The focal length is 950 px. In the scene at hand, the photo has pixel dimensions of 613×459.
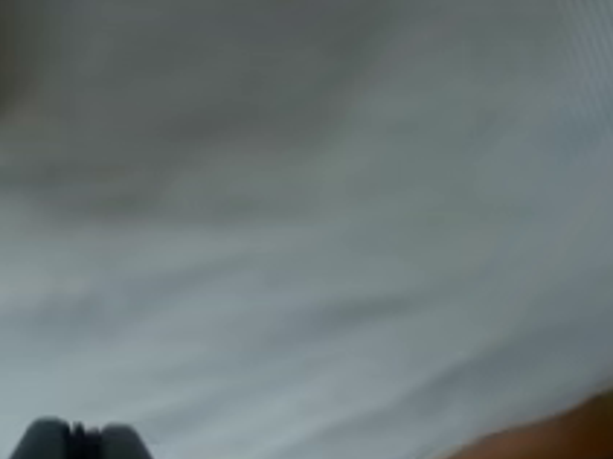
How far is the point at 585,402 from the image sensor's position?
23.9 centimetres

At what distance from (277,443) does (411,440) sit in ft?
0.119

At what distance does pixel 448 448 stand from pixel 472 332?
0.224 ft

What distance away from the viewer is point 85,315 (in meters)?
0.143

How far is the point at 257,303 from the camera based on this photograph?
0.154 m

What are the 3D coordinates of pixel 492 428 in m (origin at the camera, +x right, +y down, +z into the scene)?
(0.040, 0.045, 0.240)

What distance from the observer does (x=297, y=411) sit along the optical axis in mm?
201

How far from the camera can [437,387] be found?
0.208 m

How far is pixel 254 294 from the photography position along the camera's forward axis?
15.1cm

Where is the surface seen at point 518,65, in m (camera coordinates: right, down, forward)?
(0.024, -0.019, 0.116)

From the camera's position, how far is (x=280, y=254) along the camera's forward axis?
141mm

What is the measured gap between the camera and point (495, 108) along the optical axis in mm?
123

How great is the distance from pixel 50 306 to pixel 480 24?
7.3 centimetres

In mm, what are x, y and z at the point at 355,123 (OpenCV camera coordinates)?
(5, -13, 117)

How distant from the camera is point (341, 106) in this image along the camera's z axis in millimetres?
113

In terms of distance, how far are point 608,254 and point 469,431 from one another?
0.266 ft

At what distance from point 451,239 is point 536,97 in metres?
0.034

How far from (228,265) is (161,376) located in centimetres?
3.8
